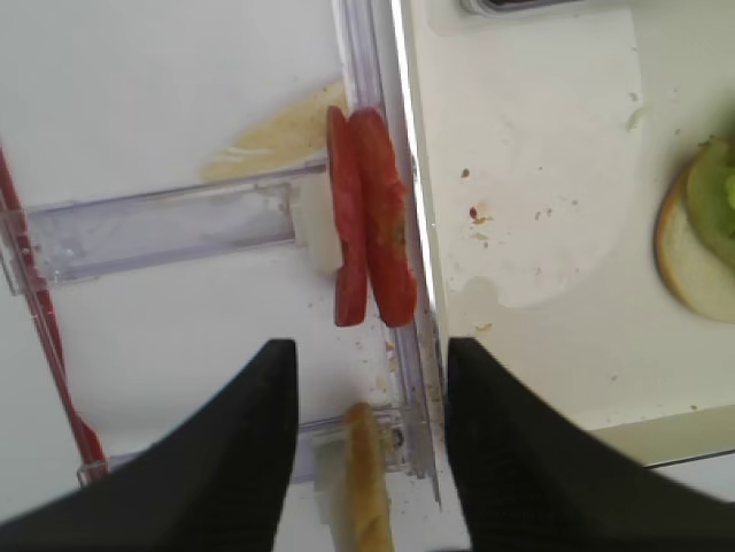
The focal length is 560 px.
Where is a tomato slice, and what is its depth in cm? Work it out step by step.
Location: (384, 189)
Endpoints: (371, 109), (399, 325)
Span in the image = √((399 − 371)² + (325 − 109)²) = 218 px
Physical span ≈ 8.6 cm
Distance = focal length × physical span ÷ span in the image = 560 × 8.6 ÷ 218 = 22.1 cm
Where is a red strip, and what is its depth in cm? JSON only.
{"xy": [39, 299], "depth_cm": 27.0}
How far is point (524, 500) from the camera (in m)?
0.07
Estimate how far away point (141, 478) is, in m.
0.07
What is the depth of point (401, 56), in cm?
24.8
